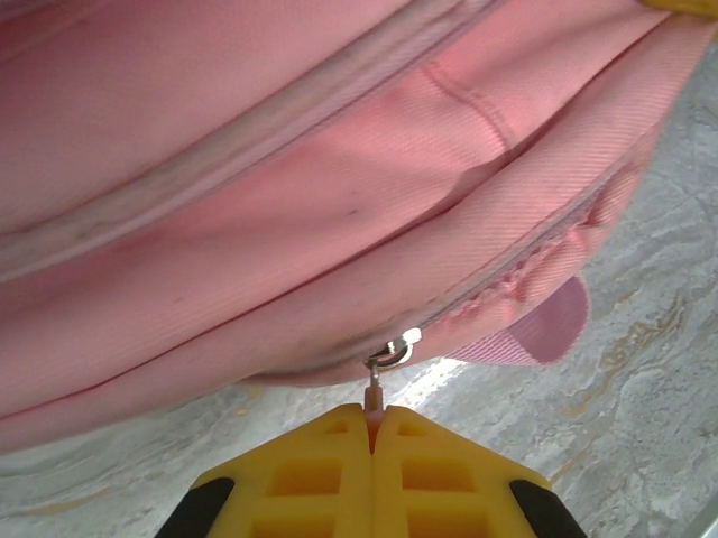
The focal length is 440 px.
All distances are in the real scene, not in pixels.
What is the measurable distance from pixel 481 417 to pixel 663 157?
0.453 ft

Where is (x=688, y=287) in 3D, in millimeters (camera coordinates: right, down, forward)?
(144, 8, 193)

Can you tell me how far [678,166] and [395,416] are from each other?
18.6cm

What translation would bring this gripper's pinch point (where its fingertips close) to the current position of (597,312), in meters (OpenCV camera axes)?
(0.095, -0.017, 0.087)

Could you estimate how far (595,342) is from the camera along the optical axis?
180mm

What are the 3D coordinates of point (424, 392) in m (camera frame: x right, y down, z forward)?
(0.022, 0.045, 0.160)

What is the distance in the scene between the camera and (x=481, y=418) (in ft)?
0.55

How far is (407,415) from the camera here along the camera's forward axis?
0.283 ft

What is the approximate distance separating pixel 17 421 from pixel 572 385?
0.601 feet

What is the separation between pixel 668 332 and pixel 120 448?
0.712 feet

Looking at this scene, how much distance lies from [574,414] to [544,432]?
16 mm

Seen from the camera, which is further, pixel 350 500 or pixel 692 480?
pixel 692 480

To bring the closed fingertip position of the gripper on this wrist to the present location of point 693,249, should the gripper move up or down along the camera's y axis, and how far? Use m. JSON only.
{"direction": "up", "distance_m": 0.044}

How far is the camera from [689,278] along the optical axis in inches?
7.62

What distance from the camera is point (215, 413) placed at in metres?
0.14

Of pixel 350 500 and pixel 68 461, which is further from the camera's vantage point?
pixel 68 461

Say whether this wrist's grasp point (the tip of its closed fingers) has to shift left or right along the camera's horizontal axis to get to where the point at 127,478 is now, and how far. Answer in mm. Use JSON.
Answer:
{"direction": "left", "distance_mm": 75}

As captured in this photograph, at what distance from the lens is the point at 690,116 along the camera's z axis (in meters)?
0.19

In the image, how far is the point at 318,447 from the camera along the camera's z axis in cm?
7.3

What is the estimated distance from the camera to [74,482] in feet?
0.43

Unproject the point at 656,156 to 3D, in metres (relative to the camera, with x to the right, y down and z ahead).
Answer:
(0.127, -0.049, 0.189)

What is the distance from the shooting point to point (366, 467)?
0.218ft

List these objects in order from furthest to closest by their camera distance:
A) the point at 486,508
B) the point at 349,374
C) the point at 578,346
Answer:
the point at 578,346 > the point at 349,374 > the point at 486,508

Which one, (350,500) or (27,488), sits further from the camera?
(27,488)

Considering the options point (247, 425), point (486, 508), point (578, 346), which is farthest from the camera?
point (578, 346)

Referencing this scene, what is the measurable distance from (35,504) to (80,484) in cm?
1.2

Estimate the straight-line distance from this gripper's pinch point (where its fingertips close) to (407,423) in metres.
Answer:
0.01
